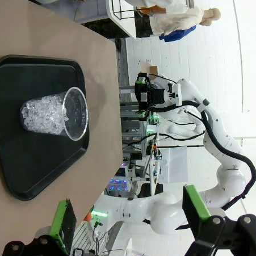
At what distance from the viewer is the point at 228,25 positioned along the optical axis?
3.046m

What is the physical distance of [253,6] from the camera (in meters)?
2.779

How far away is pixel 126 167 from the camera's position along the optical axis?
2801 mm

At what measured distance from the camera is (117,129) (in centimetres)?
94.0

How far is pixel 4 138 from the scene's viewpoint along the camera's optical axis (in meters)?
0.310

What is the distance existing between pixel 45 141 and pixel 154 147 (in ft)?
8.154

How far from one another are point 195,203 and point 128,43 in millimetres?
4006

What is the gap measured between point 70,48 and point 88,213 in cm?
55.6

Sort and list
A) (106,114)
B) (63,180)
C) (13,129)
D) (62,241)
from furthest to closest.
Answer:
1. (106,114)
2. (63,180)
3. (13,129)
4. (62,241)

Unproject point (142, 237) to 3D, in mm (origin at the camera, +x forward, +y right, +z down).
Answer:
(2719, 218, 1612)

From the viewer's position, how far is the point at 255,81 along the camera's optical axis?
3115 millimetres

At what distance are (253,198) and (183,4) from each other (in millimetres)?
3419

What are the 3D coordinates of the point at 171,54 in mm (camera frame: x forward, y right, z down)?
(3529, 794, -1355)

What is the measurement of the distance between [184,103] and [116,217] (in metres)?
0.587

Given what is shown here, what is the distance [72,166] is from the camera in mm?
546

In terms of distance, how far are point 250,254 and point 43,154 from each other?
16.73 inches

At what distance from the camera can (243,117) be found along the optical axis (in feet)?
10.892

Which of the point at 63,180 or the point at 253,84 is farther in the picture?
the point at 253,84

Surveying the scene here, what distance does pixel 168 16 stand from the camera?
1948 millimetres

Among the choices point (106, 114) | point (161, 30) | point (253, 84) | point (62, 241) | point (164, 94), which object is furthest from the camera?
point (253, 84)

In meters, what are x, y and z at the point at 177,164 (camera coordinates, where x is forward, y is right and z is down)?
(2.533, 0.640, 0.468)

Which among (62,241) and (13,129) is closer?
(62,241)

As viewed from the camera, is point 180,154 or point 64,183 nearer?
point 64,183
